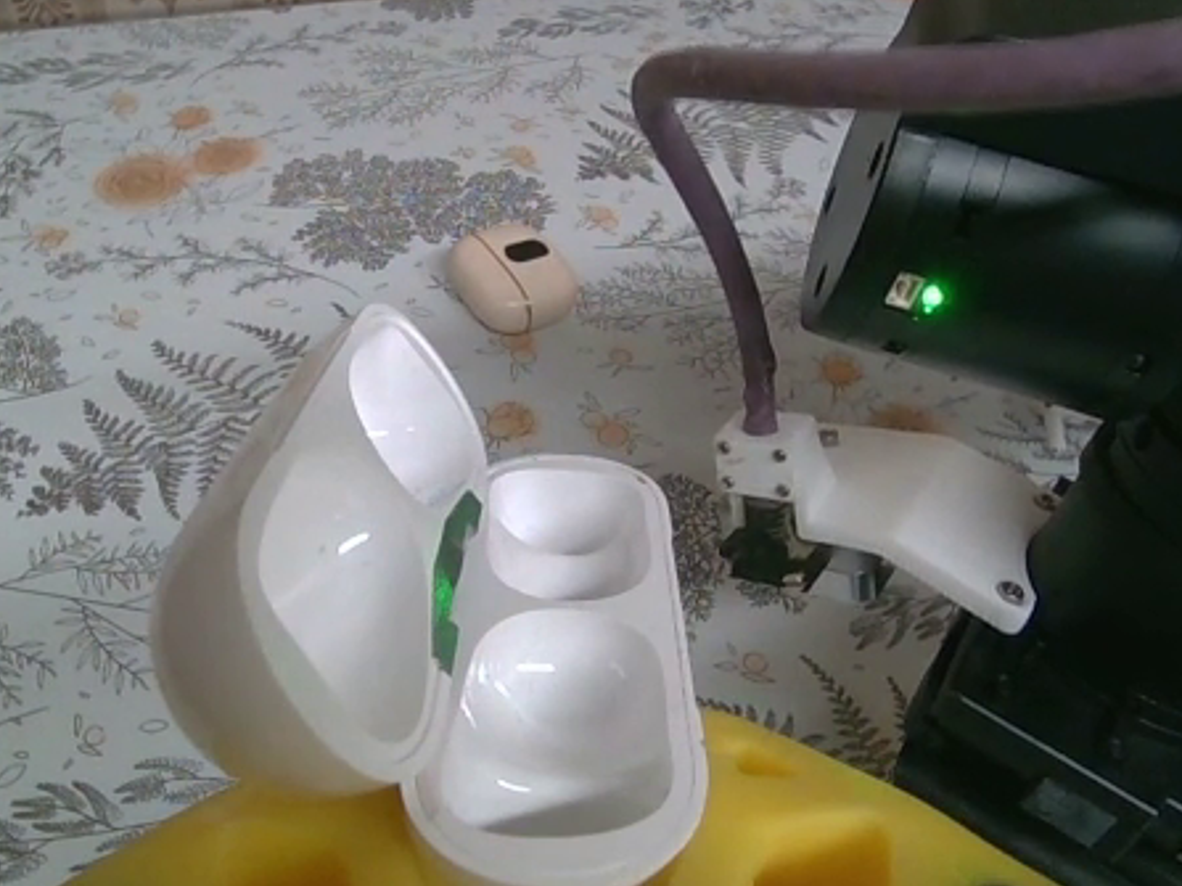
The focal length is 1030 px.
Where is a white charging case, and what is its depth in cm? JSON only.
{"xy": [442, 625], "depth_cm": 8.2}
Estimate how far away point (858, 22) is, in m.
0.637
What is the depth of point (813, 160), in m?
0.528
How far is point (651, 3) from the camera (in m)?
0.635
